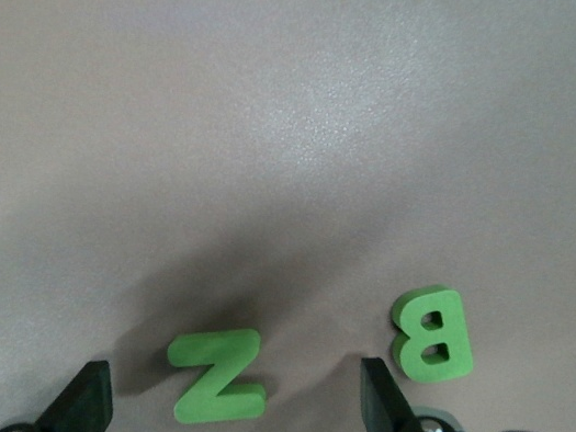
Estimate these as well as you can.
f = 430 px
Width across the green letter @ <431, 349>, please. Maybe 0.025m.
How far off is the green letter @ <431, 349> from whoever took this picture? The camera is 0.152m from the green letter @ <431, 349>.
